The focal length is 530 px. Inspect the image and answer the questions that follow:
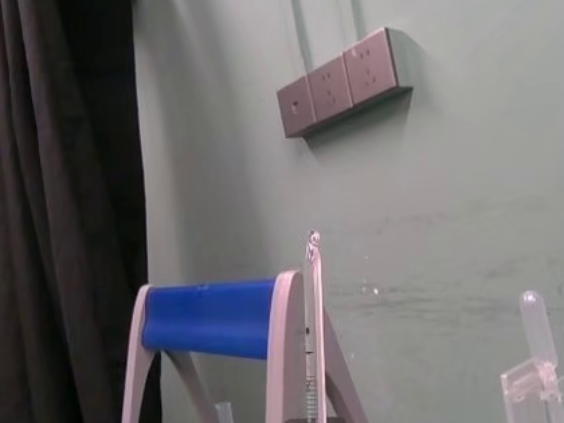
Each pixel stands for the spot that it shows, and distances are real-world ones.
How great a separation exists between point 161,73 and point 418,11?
2.619 feet

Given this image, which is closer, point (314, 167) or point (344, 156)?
point (344, 156)

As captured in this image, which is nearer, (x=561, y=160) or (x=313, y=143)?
(x=561, y=160)

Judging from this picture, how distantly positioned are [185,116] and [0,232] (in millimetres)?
498

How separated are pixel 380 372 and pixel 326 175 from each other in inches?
13.83

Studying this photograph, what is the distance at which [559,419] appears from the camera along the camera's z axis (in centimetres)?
33.5

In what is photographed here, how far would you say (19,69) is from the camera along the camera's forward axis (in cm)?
107.6

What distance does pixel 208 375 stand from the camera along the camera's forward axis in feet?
4.377

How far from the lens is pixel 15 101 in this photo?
1066mm

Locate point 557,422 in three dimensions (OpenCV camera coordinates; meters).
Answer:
(0.181, 0.138, 0.336)

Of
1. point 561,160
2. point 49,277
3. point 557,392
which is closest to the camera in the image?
point 557,392

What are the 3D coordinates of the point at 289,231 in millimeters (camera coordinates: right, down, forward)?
(15, 41, 1038)

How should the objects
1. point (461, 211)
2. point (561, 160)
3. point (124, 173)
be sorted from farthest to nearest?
point (124, 173)
point (461, 211)
point (561, 160)

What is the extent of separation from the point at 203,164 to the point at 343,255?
0.487 m

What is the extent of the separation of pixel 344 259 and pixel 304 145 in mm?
222

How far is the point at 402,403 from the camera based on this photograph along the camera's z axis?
84.0 centimetres

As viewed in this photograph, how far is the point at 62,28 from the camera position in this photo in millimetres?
1078

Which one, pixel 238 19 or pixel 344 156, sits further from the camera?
pixel 238 19

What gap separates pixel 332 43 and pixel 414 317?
0.462 m

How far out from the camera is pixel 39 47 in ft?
3.400

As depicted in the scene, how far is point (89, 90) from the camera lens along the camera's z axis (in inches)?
51.63

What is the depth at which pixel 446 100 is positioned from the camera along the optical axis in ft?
2.406

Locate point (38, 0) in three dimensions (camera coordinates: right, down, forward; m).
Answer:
(-0.477, -0.412, 1.054)
